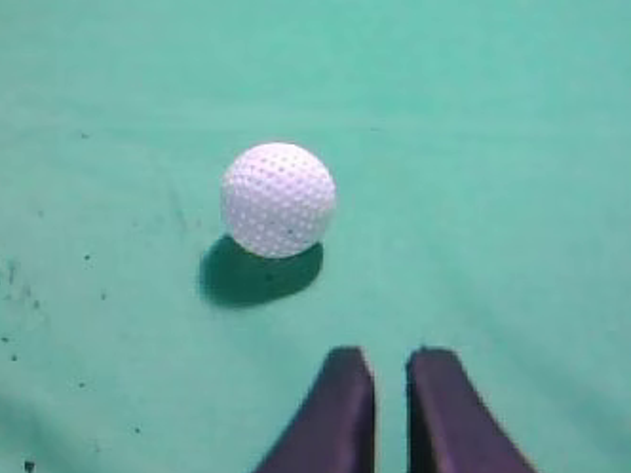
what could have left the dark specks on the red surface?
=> the surface is actually green, not red, and i can't tell what left the specks.
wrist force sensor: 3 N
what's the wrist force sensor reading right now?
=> 3 N
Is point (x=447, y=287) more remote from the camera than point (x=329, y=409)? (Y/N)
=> Y
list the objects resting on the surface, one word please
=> ball
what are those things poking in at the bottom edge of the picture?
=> two dark gripper fingers
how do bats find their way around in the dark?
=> most bats use echolocation, making sounds and listening for the echoes.
